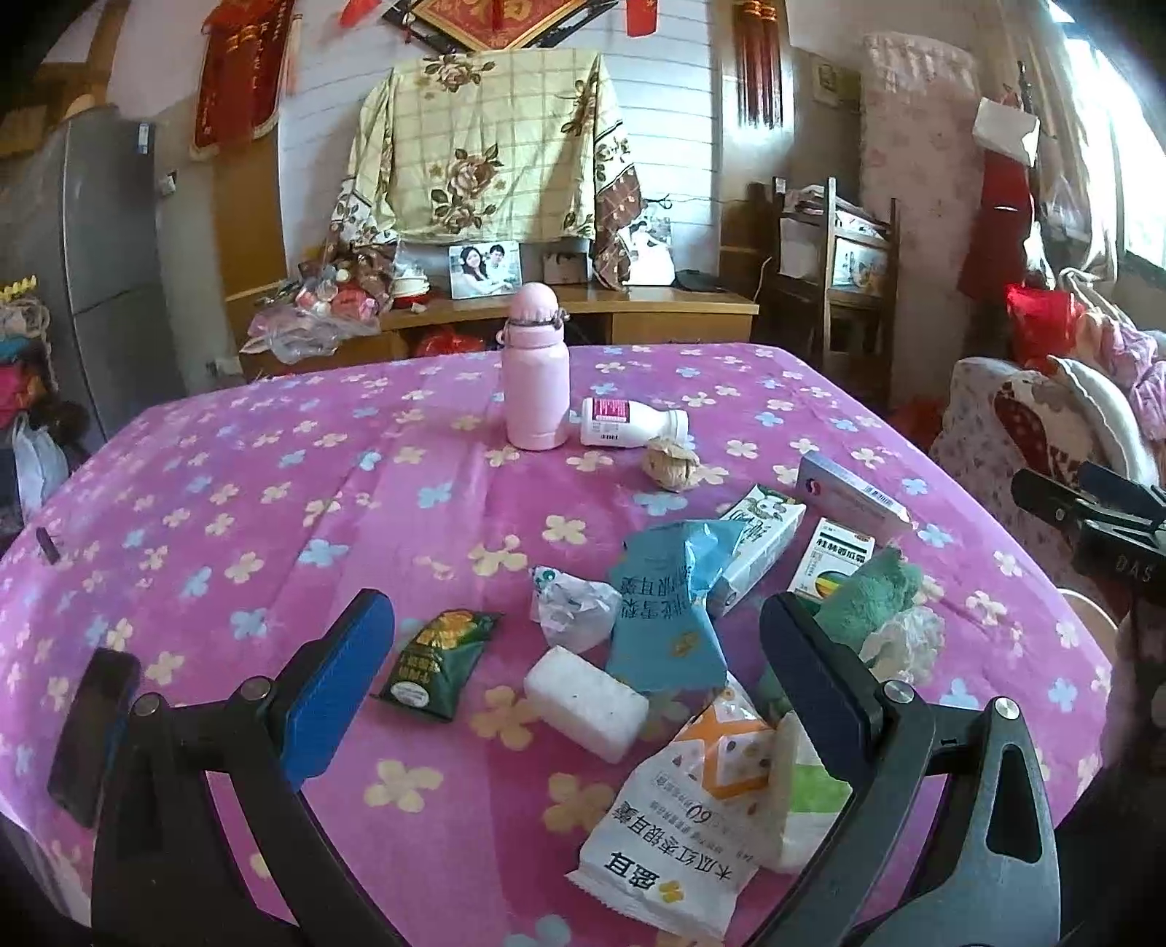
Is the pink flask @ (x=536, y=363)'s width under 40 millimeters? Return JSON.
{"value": false}
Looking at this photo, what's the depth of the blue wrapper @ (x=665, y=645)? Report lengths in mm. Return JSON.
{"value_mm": 231}
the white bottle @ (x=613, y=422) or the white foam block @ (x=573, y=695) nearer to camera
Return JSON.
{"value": "white foam block"}
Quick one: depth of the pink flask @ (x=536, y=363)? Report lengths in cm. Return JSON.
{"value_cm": 42}
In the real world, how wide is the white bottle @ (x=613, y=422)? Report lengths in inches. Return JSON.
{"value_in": 2}
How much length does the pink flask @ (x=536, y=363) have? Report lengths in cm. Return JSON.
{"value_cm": 17}
